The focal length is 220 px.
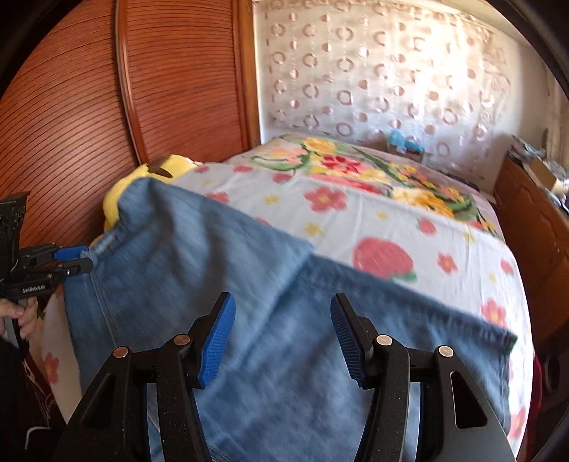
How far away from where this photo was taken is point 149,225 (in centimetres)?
26.8

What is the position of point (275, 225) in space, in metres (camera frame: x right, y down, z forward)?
(-0.009, -0.027, 0.295)

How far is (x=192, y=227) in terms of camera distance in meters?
0.246

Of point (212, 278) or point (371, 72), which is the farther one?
point (371, 72)

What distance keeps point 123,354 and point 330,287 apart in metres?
0.184

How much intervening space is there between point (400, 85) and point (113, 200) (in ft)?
6.531

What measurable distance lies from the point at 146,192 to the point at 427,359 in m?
0.377

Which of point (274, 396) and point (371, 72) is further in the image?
point (371, 72)

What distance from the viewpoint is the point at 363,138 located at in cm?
171.3

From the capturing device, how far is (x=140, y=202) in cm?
28.6

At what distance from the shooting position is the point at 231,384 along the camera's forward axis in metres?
0.148

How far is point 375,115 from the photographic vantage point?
1.529 m

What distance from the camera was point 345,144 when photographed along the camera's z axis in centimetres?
124.9

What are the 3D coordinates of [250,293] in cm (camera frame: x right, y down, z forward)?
(-2.8, 4.3, 19.4)

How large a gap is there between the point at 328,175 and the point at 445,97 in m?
1.385

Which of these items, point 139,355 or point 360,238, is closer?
point 139,355

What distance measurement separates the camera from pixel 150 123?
26.63 inches

